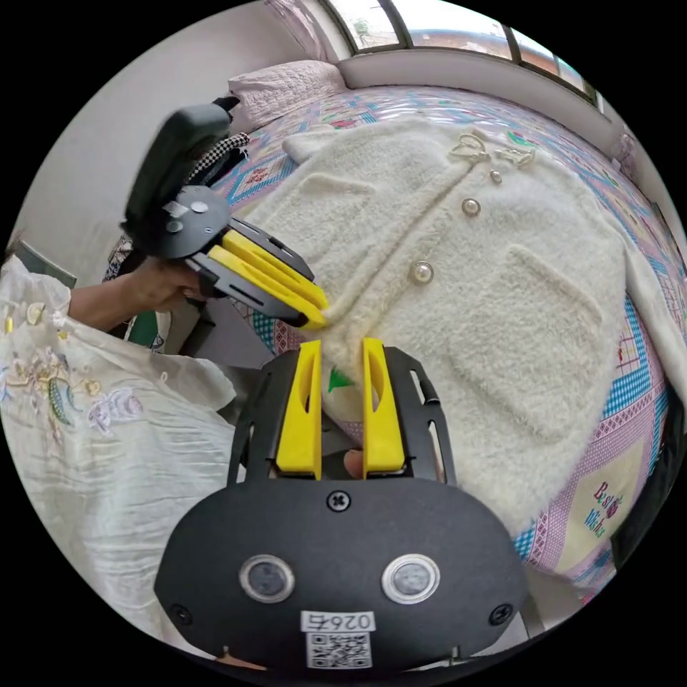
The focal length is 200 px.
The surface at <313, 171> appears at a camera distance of 24.9 cm.
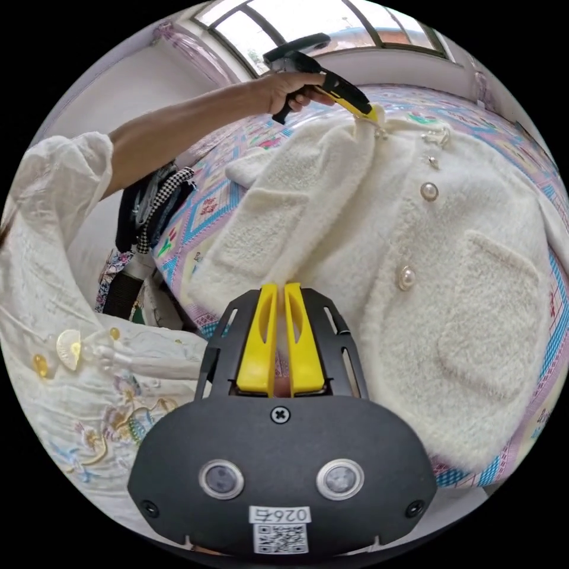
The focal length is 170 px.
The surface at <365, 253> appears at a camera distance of 16.0 cm.
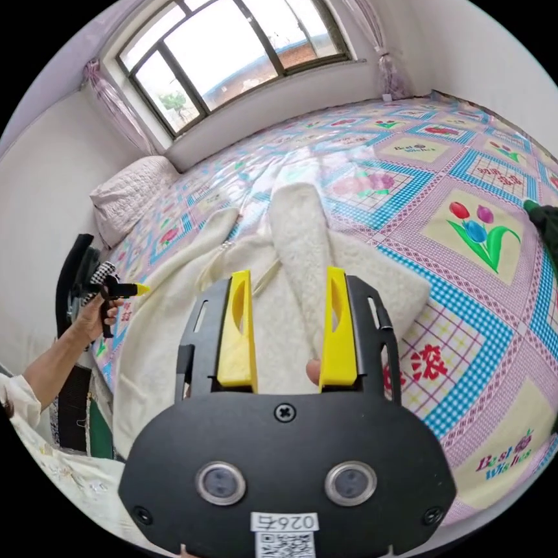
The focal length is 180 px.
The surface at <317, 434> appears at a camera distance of 4.0 cm.
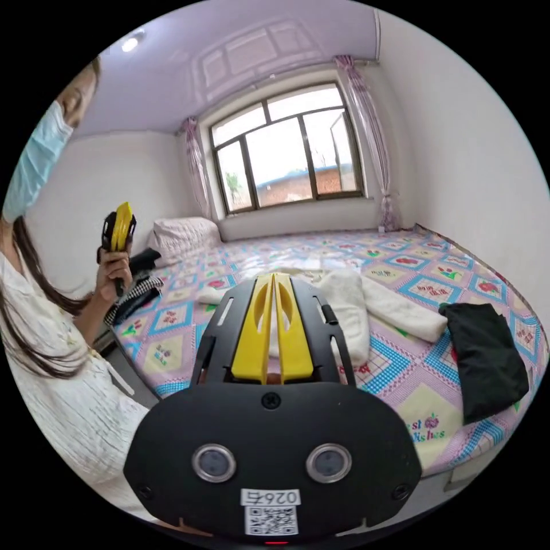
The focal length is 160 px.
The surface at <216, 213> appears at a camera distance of 242.6 cm.
